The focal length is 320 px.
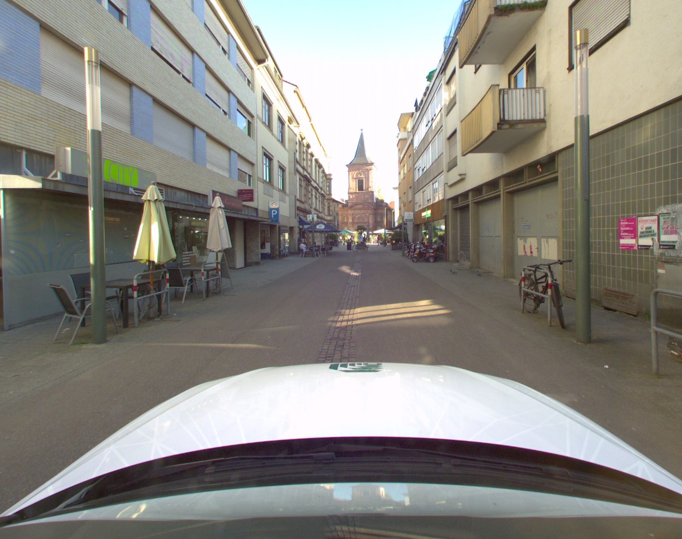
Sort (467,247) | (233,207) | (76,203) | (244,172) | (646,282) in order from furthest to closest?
(244,172) → (467,247) → (233,207) → (76,203) → (646,282)

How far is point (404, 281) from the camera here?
11.6 m

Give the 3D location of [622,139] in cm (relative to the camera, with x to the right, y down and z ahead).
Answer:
(544, -247, 588)

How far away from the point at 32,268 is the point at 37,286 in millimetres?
373

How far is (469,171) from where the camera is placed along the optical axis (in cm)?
1450

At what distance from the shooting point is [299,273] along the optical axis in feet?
48.0

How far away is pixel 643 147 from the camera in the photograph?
544 cm

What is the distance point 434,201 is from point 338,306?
17.1 m

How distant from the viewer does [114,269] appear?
842cm

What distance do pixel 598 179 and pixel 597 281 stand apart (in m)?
2.16

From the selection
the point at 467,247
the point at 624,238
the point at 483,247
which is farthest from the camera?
the point at 467,247

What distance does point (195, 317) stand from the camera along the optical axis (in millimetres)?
6747

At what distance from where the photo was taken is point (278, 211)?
21899 millimetres

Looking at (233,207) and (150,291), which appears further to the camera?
(233,207)

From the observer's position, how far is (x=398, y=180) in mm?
43642

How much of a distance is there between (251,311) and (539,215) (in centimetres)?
885

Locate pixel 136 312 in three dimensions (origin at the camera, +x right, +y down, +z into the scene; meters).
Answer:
(-4.26, 0.87, 7.04)

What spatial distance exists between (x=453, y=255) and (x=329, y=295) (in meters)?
12.0

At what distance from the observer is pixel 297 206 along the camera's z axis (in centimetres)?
2929

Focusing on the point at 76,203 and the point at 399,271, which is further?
the point at 399,271

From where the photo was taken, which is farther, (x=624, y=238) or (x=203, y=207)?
(x=203, y=207)

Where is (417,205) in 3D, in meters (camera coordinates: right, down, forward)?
(7.19, -5.85, 29.49)

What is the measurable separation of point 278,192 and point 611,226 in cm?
2111
